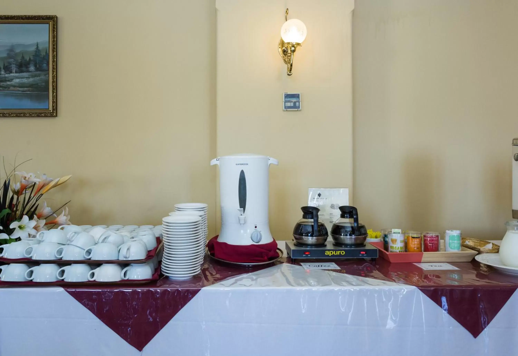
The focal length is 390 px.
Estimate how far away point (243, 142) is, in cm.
229.8
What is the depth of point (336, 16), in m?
2.301
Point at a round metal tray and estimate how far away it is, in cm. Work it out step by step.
Location: (244, 264)
Opposite edges: (210, 257), (282, 257)
Size in pixels = 282 - 210 = 72 px
True size ≈ 31.0 cm
Distance = focal length · true size / size in pixels = 390 · 31.0 / 72 = 167.9 cm
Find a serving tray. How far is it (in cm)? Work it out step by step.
Location: (426, 256)
Opposite edges: (379, 254), (474, 256)
Size in pixels = √((474 - 379)² + (256 - 254)²) = 95 px
True size ≈ 40.5 cm
Distance = focal length · true size / size in pixels = 390 · 40.5 / 95 = 166.3 cm
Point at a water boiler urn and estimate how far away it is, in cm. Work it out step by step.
Location: (244, 198)
Opposite edges: (243, 154), (245, 244)
Size in pixels = √((245 - 243)² + (244 - 154)²) = 90 px
True size ≈ 38.8 cm
Distance = focal length · true size / size in pixels = 390 · 38.8 / 90 = 168.1 cm
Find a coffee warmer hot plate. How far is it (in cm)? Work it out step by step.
Location: (329, 251)
Opposite edges: (286, 250), (377, 252)
Size in pixels = √((377 - 286)² + (252 - 250)²) = 91 px
True size ≈ 38.0 cm
Distance = focal length · true size / size in pixels = 390 · 38.0 / 91 = 162.9 cm
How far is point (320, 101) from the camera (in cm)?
231.0
